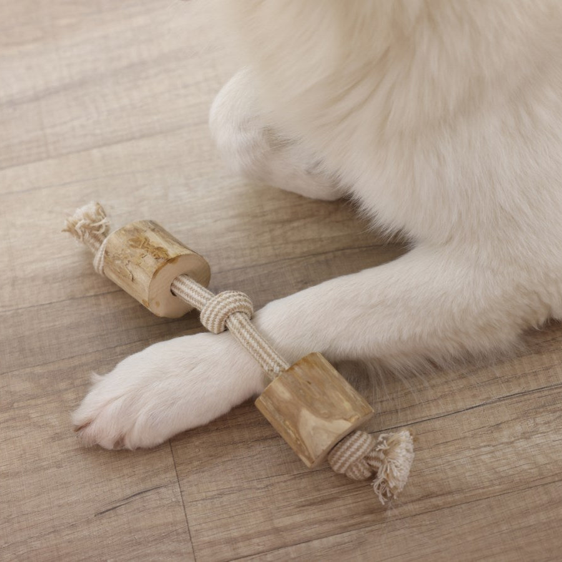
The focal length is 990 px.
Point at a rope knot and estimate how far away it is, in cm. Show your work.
Pixel: (376, 460)
Edges: (329, 453), (409, 467)
Apparent span = √((409 − 329)² + (467 − 453)²) = 81 px
Physical span ≈ 4.6 cm
Distance = focal length × physical span / apparent span = 990 × 4.6 / 81 = 56.2 cm
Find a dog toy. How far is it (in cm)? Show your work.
Pixel: (289, 389)
Edges: (82, 207), (405, 483)
Apparent span = √((405 − 82)² + (483 − 207)²) = 425 px
Physical span ≈ 24.5 cm
Distance = focal length × physical span / apparent span = 990 × 24.5 / 425 = 57.1 cm
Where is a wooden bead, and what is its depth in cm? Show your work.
Pixel: (312, 408)
Edges: (275, 378), (346, 434)
Apparent span = √((346 − 275)² + (434 − 378)²) = 90 px
Physical span ≈ 5.0 cm
Distance = focal length × physical span / apparent span = 990 × 5.0 / 90 = 55.0 cm
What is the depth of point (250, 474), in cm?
59.3
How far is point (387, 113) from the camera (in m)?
0.557
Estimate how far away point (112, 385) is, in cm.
58.8
